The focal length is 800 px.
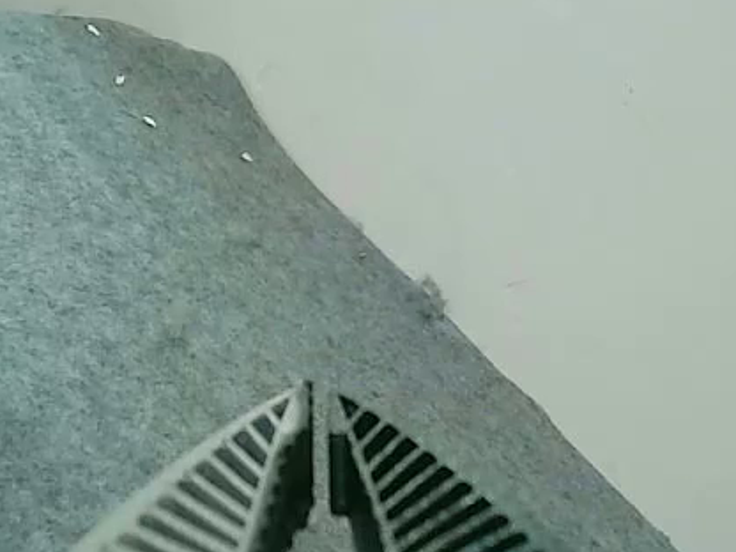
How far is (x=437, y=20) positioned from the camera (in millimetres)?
494

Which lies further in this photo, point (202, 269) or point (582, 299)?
point (582, 299)

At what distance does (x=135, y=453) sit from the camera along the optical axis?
269 mm

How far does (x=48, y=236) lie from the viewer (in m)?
0.321

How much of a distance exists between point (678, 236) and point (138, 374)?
1.060 feet

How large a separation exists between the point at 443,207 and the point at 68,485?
327 millimetres

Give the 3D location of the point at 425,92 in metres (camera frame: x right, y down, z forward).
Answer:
(0.037, -0.117, 0.510)

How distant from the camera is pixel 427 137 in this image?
0.518m

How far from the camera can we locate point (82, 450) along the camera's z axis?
26.2 cm

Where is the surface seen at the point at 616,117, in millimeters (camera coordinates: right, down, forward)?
(146, -93, 466)

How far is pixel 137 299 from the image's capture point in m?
0.322

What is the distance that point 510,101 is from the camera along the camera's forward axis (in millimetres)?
489

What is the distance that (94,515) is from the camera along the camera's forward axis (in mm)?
249

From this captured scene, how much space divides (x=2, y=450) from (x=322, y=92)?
0.352 meters

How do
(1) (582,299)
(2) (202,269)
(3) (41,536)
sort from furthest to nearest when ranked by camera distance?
(1) (582,299)
(2) (202,269)
(3) (41,536)

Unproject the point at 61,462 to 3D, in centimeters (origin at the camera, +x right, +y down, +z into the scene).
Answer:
(-9.6, 5.9, 25.6)

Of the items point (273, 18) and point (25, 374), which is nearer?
point (25, 374)

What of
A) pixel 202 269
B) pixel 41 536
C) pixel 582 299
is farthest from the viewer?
pixel 582 299

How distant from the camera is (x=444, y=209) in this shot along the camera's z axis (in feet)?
1.718

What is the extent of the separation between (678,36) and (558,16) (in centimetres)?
6.8

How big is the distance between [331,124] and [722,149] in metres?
0.248

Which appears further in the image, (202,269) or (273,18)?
(273,18)

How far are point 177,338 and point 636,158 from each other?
29.3 centimetres
